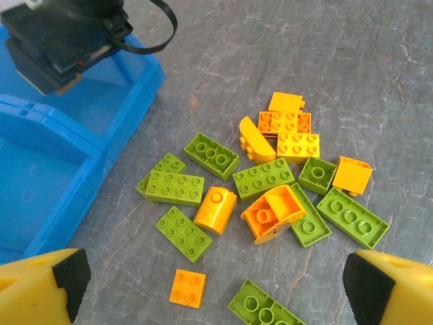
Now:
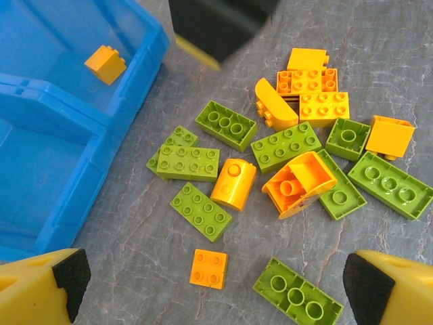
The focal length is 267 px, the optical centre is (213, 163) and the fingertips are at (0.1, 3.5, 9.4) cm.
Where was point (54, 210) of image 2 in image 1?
[44, 225]
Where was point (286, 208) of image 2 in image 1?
[261, 234]
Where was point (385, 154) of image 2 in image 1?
[349, 191]
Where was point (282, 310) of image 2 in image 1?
out of view
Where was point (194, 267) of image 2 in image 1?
[174, 286]
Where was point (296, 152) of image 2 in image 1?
[272, 184]
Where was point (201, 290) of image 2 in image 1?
[180, 309]
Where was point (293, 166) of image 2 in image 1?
[268, 196]
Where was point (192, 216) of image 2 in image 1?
[175, 237]
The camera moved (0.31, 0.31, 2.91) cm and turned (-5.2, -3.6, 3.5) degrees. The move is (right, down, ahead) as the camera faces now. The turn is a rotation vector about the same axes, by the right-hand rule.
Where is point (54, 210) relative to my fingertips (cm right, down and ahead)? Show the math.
In image 1: (44, 225)
Lens distortion: small
Without the rotation = (44, 225) rotated by (5.2, 3.6, -3.5) degrees = (72, 207)
Shift in x = 72 − 54 = 18 px
Pixels from centre = 72 − 213 = -141 px
Depth = (focal length × move right − pixels from centre × move ahead) / shift = (267 × 0.31 − (-141) × 2.91) / 18 = (82.77 − (-410.31)) / 18 = 493.08 / 18 = 27.4 cm
Right of the camera ≈ -16.5 cm
Down from the camera ≈ 4.9 cm
From the fingertips = (right, down, depth) − fingertips = (-16.5, 4.9, 27.4) − (0.1, 3.5, 9.4) = (-16.6, 1.4, 18.0) cm
If I closed now, would that point be between the fingertips? no
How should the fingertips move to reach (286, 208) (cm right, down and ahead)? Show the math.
In image 1: (261, 234)
Lens distortion: small
Without the rotation = (261, 234) rotated by (5.2, 3.6, -3.5) degrees = (281, 206)
Shift in x = 281 − 286 = -5 px, too small to triangulate
Depth by eye ≈ 23.3 cm
Right of the camera = (x − centre x) × depth / focal length = (286 − 213) × 23.3 / 267 = 6.4 cm
Down from the camera = (y − centre y) × depth / focal length = (208 − 163) × 23.3 / 267 = 3.9 cm
From the fingertips = (right, down, depth) − fingertips = (6.4, 3.9, 23.3) − (0.1, 3.5, 9.4) = (6.3, 0.4, 13.9) cm
If I closed now, would that point be between the fingertips? no
